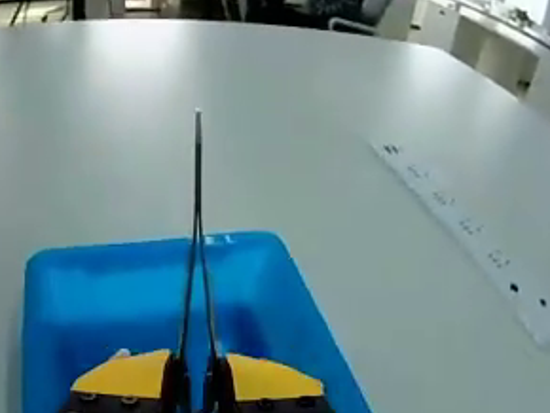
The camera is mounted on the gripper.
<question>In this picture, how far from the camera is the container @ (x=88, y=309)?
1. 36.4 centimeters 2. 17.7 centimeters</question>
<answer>2. 17.7 centimeters</answer>
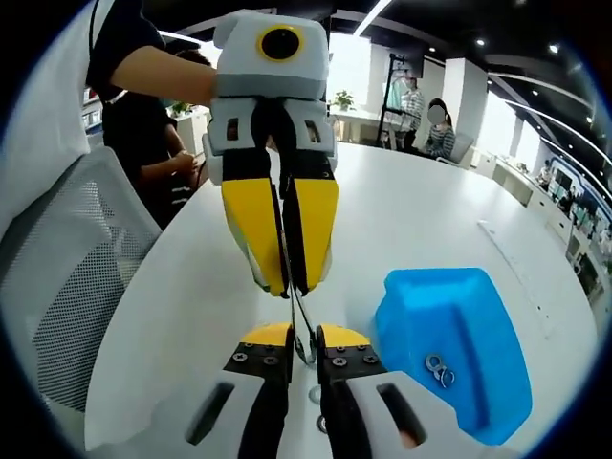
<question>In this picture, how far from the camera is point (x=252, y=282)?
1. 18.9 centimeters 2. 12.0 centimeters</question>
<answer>1. 18.9 centimeters</answer>
